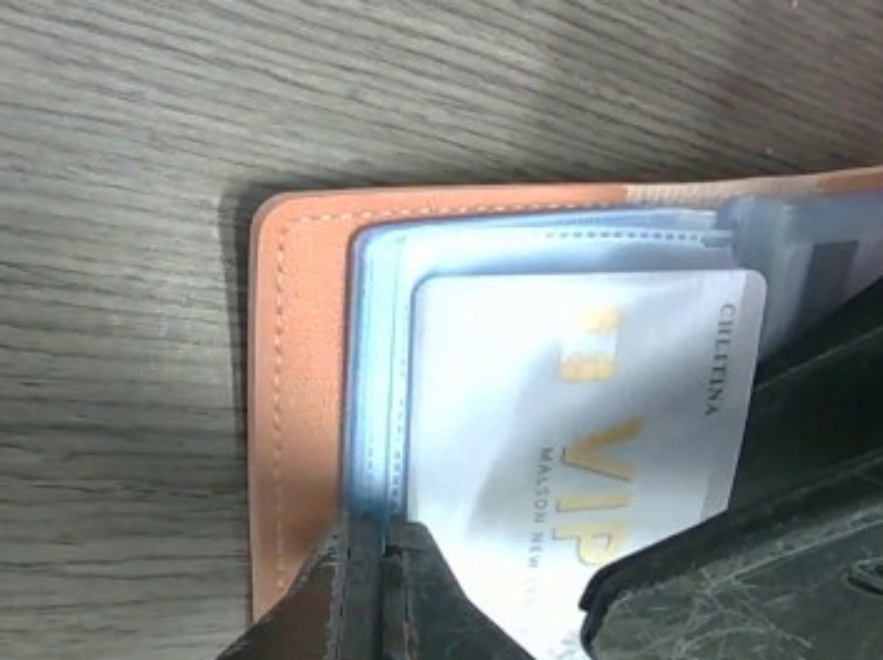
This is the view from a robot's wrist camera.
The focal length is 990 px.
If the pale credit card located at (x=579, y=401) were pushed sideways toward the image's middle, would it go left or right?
left
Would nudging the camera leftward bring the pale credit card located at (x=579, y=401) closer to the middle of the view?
no
